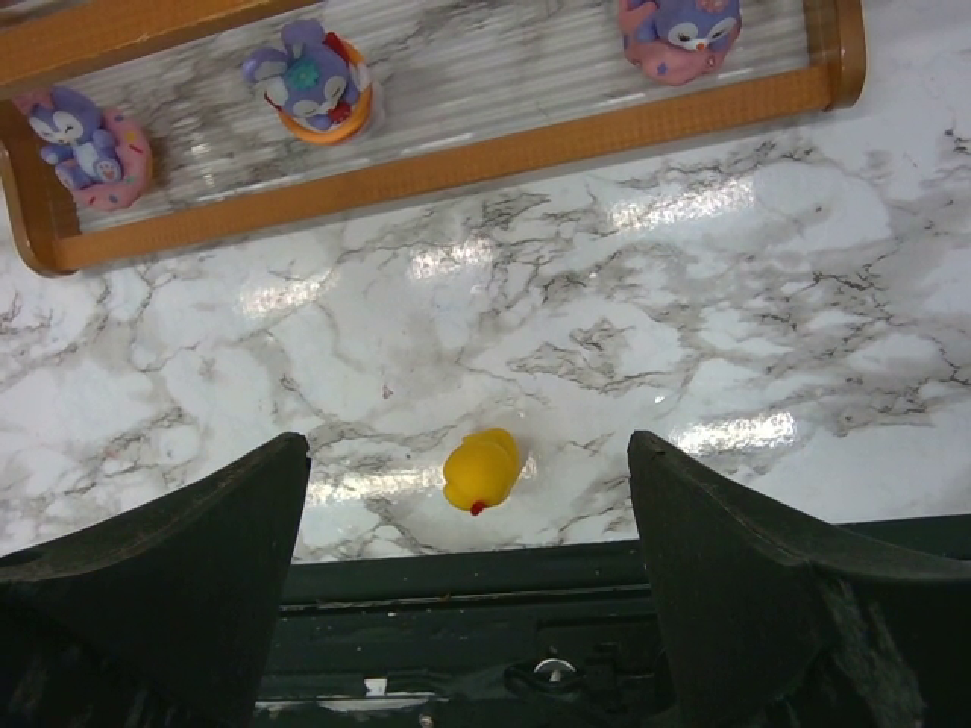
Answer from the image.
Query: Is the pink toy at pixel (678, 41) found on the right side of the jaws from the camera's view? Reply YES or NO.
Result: YES
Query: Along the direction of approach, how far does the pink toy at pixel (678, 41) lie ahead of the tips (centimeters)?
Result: 20.1
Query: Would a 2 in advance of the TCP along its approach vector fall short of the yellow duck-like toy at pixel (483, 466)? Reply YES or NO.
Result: YES
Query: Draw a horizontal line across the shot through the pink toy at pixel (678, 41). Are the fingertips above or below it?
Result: below
